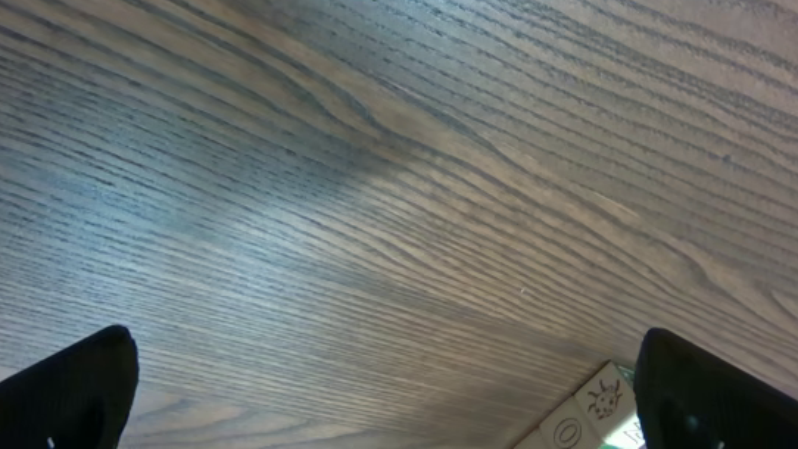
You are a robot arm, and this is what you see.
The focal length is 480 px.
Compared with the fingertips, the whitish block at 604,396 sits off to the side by 0.121m to the right.
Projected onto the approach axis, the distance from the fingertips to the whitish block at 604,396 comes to 0.109m.
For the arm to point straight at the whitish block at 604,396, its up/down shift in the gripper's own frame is 0.142m down.
